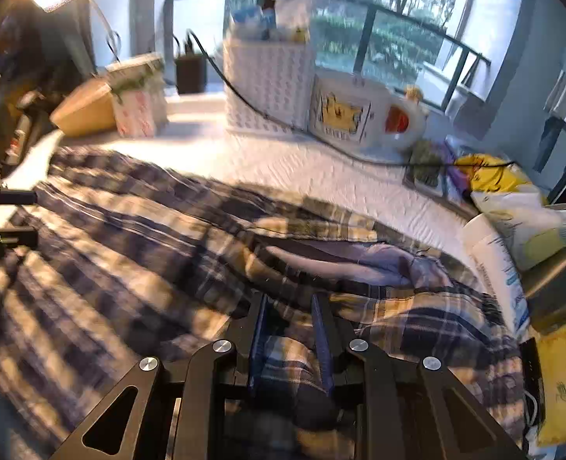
**For my depth test, please say which of the point at (x=307, y=190) and the point at (x=406, y=270) is the farther object.**
The point at (x=307, y=190).

**For the point at (x=468, y=326) and the point at (x=123, y=261), whose distance to the camera is larger?**
The point at (x=123, y=261).

**distance camera the point at (x=301, y=236)
A rough figure will do.**
5 inches.

